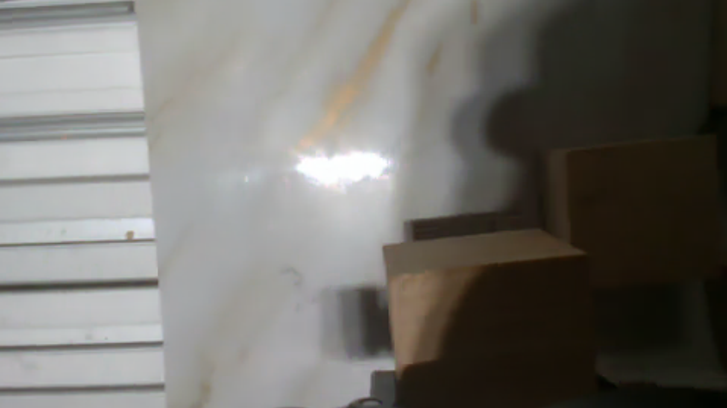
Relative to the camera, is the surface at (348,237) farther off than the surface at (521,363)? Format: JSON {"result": true}
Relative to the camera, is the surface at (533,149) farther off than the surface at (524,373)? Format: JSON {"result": true}
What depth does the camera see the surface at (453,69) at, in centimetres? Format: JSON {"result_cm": 25.6}
